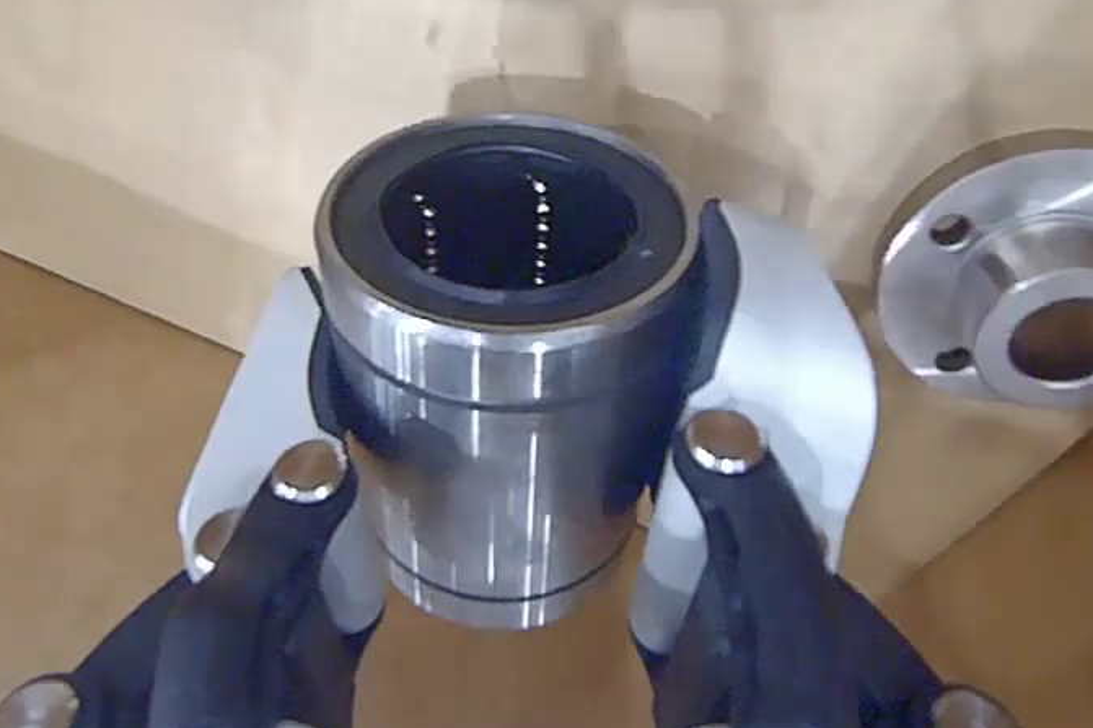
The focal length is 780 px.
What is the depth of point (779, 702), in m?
0.07
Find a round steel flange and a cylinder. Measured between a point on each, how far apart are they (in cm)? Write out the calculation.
Round steel flange: pixel (1040, 272), depth ≈ 12.7 cm
Cylinder: pixel (504, 267), depth ≈ 12.4 cm
Difference in the image plane ≈ 9.0 cm
Depth difference = 12.7 − 12.4 = 0.3 cm
Total distance = √(difference in the image plane² + depth difference²) = √(9.0² + 0.3²) = 9.0 cm
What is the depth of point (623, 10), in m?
0.13
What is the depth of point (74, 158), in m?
0.18
